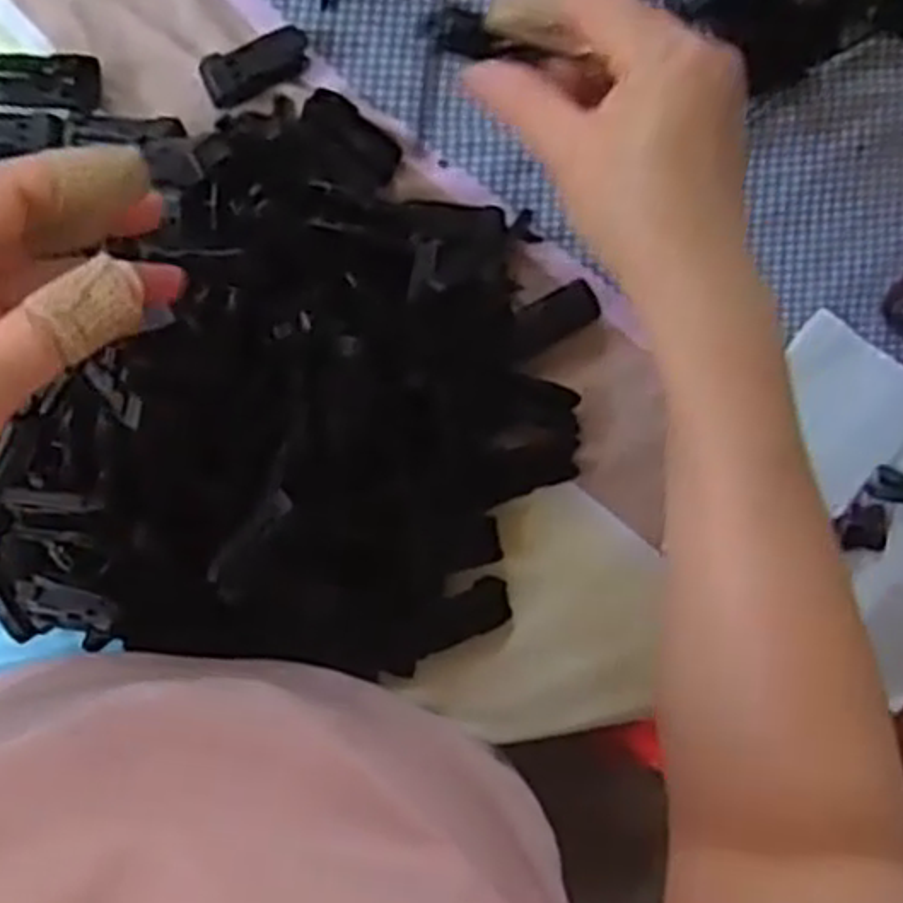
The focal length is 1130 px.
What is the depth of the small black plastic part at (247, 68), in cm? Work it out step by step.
Endpoints: (204, 88), (310, 47)
Actual size ≈ 4.9 cm
Size in the image = √((310 − 204)² + (88 − 47)²) = 114 px
Depth = focal length × actual size / size in the image = 1130 × 4.9 / 114 = 48.6 cm
